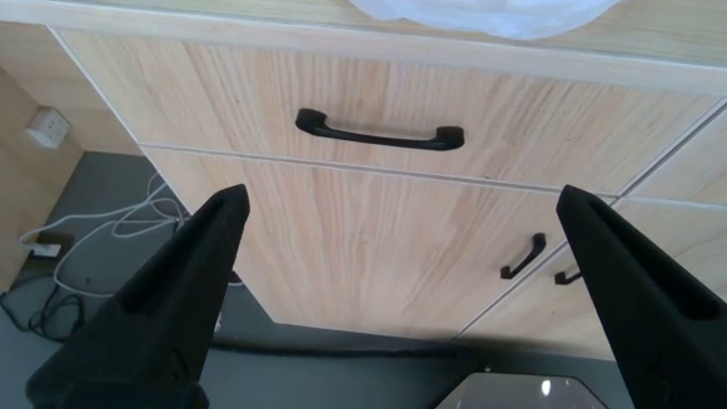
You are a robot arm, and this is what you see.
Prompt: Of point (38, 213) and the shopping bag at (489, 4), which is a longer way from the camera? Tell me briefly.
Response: Point (38, 213), by depth.

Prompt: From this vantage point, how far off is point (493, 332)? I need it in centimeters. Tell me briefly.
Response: Depth: 79.2 cm.

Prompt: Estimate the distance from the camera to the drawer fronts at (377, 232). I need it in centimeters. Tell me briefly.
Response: 45.5 cm or so.

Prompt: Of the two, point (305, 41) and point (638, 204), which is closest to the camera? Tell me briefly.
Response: That would be point (305, 41).

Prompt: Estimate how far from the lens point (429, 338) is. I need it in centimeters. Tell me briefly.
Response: Maybe 90.0 cm.

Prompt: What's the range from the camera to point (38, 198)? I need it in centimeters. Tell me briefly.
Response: 100.0 cm from the camera.

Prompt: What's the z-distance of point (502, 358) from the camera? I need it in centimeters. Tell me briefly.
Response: Somewhere near 92.2 cm.

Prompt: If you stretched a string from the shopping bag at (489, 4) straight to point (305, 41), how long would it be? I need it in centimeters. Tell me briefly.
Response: Roughly 10.3 cm.

